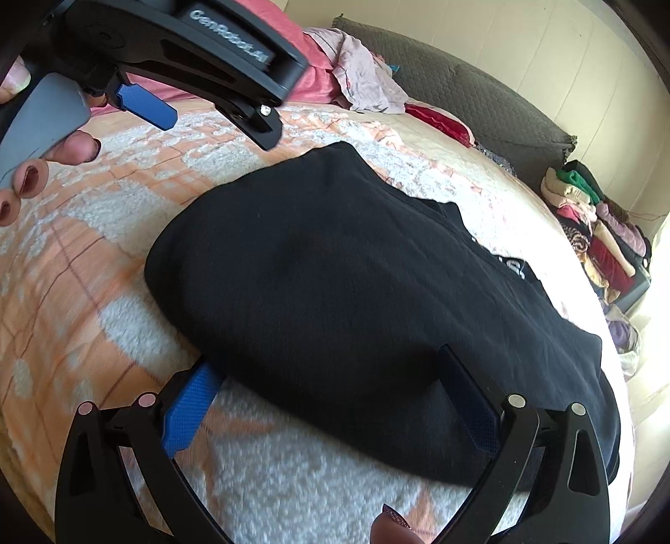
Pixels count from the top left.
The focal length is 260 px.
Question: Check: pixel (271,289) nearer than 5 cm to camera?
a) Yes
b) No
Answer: b

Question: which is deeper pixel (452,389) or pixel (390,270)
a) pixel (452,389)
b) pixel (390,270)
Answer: b

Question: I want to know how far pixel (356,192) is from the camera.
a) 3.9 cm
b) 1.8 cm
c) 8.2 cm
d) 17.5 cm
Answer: d

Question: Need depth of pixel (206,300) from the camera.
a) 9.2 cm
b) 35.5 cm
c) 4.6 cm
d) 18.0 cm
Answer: a

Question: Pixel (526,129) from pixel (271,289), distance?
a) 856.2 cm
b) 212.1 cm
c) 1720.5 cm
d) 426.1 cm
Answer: b

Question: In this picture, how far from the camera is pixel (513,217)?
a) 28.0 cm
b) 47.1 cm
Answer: b

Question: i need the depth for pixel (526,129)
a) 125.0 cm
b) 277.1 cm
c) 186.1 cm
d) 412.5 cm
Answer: a

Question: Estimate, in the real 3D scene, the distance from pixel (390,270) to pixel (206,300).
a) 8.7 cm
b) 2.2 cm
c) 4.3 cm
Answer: a

